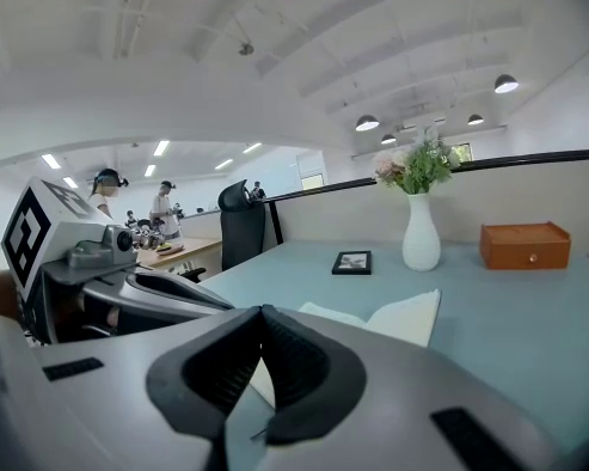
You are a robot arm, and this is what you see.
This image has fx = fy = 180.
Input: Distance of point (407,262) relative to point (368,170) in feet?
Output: 19
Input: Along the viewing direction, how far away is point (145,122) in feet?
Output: 5
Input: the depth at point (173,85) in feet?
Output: 6
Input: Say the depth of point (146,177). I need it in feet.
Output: 13
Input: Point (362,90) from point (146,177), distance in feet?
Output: 20
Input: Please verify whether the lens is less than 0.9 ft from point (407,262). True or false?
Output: False
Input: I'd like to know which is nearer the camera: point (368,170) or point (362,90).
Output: point (362,90)
